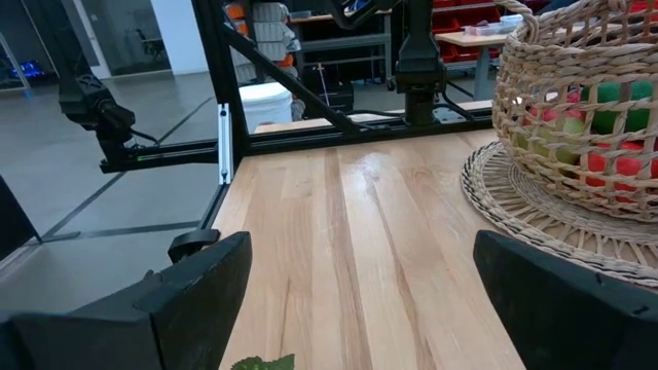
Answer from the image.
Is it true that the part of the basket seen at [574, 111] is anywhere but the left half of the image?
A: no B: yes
B
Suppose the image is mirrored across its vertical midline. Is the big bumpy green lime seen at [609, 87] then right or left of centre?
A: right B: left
B
